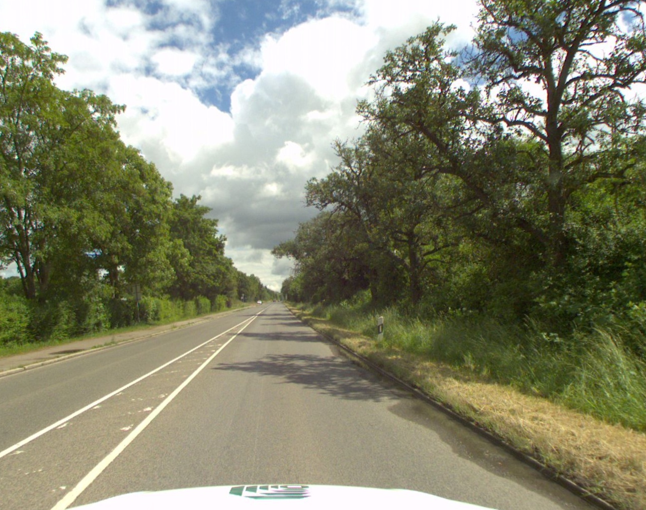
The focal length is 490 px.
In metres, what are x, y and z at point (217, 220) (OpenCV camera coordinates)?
(-11.66, -3.59, 52.01)

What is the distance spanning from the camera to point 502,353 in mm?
10251

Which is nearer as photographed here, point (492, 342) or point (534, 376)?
point (534, 376)

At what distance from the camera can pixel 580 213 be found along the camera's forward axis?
43.2 ft

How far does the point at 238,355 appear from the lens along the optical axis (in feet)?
45.0

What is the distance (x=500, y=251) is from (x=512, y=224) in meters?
2.77

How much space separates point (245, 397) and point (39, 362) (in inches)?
358

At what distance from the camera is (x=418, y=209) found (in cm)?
1841

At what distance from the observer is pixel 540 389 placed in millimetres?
8264

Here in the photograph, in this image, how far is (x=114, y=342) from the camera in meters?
19.6

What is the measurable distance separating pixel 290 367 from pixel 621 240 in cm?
759

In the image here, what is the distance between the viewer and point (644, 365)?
689cm

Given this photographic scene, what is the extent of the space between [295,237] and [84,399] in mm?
46631

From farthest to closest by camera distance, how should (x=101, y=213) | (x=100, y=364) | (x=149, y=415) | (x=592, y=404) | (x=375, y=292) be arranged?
(x=375, y=292)
(x=101, y=213)
(x=100, y=364)
(x=592, y=404)
(x=149, y=415)

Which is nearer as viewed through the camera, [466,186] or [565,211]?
[565,211]

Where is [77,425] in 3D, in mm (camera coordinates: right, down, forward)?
(-3141, 2134, 5702)

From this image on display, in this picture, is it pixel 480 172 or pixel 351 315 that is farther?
pixel 351 315

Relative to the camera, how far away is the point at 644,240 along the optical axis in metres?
10.8

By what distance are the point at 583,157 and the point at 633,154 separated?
1.04 meters

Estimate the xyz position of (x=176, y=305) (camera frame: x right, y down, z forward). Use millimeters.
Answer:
(-15492, 5236, 49195)

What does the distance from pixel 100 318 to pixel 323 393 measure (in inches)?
902

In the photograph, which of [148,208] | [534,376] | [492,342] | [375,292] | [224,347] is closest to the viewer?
[534,376]

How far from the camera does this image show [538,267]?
13.0 metres
